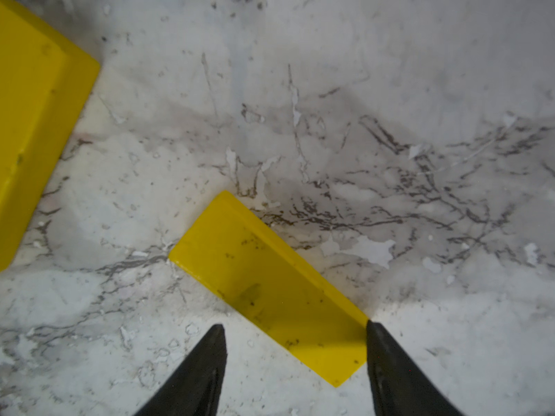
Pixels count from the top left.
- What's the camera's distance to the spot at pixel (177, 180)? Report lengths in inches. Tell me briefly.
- Somewhere near 3.8 inches.
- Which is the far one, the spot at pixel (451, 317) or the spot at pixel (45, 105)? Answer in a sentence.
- The spot at pixel (451, 317) lies farther out.
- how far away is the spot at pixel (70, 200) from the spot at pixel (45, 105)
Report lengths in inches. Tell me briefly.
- roughly 1.4 inches
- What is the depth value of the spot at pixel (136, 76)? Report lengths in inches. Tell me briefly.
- Roughly 3.4 inches from the viewpoint.
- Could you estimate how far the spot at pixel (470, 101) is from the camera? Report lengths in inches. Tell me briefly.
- Approximately 3.4 inches.
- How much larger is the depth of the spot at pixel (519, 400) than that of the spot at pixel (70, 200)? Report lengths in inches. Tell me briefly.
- Estimated 1.0 inches.
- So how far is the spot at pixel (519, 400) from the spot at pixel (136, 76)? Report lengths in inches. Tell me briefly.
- Somewhere around 9.4 inches.
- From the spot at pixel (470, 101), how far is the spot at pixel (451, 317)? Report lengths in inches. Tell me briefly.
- About 3.7 inches, straight-line.
